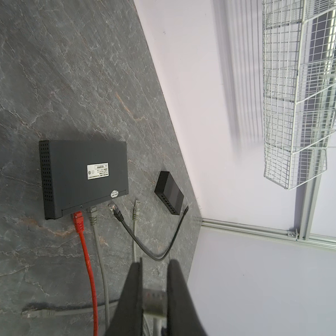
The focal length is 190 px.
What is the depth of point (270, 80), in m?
0.429
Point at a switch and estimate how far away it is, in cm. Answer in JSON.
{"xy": [85, 174], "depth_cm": 29.5}
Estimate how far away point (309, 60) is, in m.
0.404
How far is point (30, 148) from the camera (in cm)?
25.1
